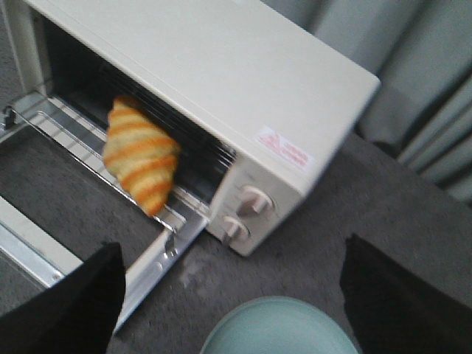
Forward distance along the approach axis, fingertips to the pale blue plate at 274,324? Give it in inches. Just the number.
9.4
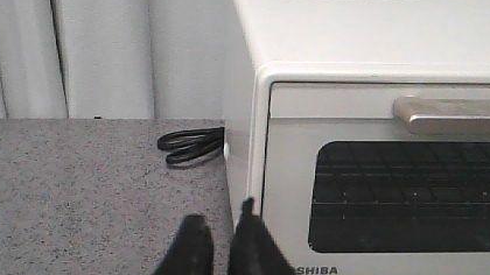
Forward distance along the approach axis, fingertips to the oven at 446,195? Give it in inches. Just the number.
9.2
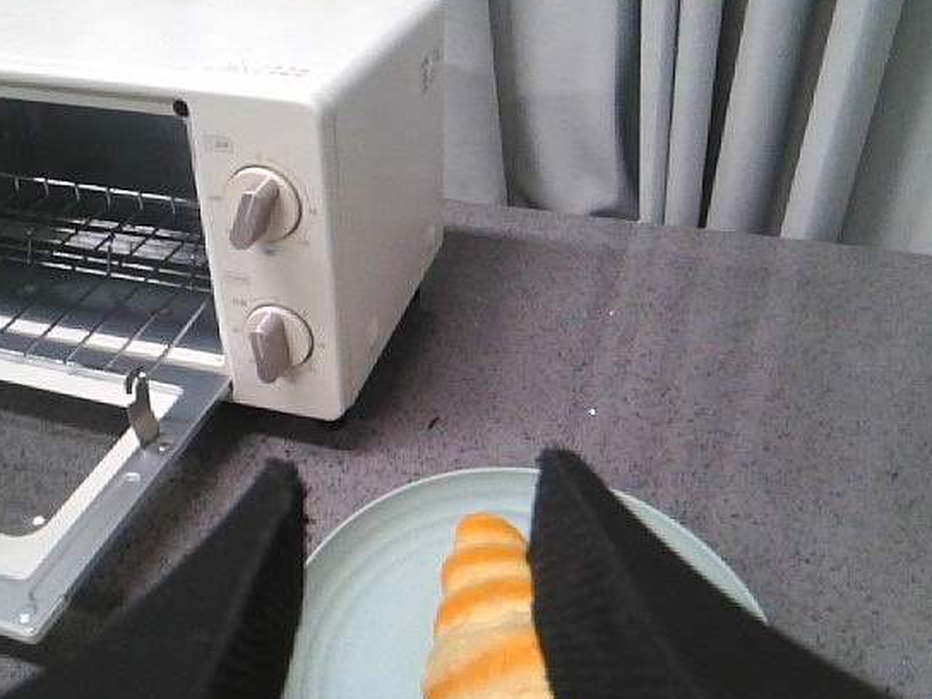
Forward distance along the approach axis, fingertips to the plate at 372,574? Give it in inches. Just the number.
8.4
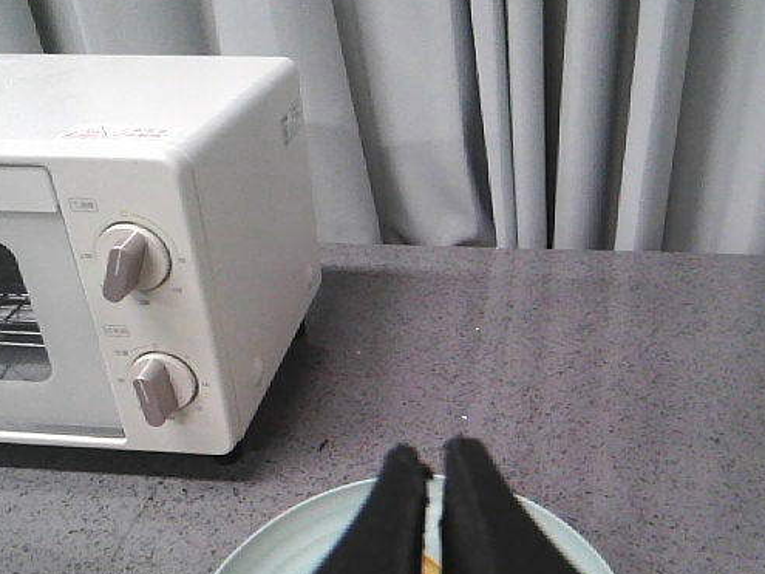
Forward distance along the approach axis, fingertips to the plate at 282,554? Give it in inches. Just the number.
8.5
